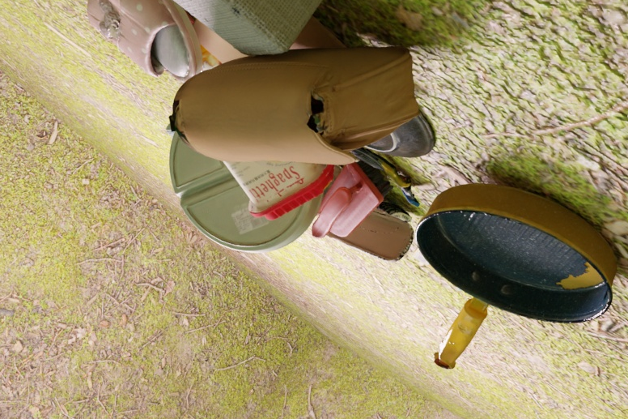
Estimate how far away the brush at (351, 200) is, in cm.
95.1
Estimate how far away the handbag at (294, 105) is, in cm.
64.0
